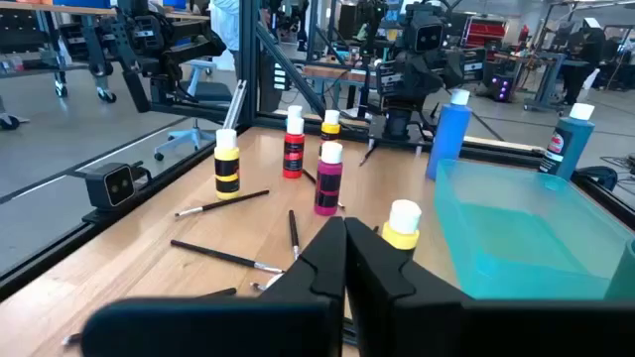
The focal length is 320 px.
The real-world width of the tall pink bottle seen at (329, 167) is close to 0.032m.
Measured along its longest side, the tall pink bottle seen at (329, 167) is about 0.105m.
